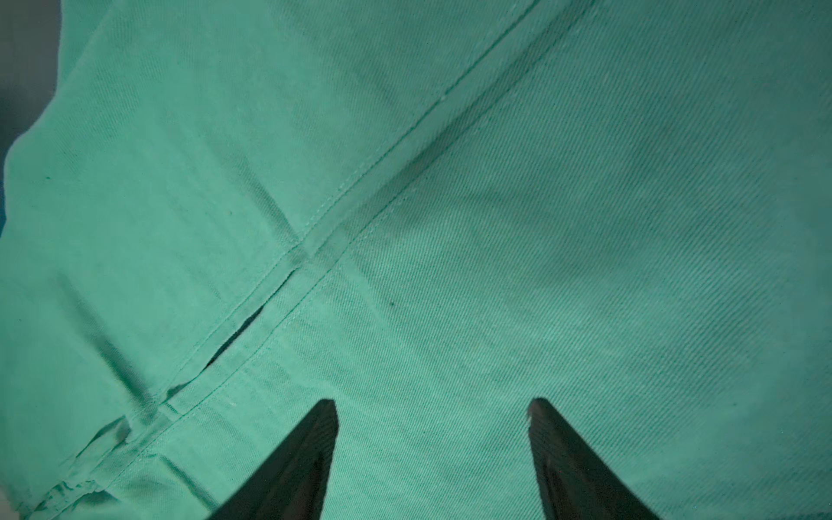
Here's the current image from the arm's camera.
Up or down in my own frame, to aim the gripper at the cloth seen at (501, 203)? Up.
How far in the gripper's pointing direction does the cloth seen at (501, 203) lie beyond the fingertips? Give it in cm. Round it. Approx. 6cm.
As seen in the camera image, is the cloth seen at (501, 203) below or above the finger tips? Above.
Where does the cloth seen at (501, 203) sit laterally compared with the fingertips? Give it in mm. 34mm right.
